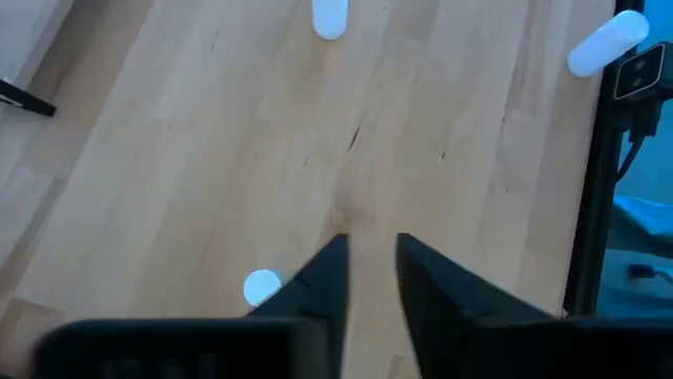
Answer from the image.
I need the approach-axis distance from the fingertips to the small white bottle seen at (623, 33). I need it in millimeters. 237mm.
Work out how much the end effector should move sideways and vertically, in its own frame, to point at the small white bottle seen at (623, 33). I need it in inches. 9.6in to the right, then 3.4in up.
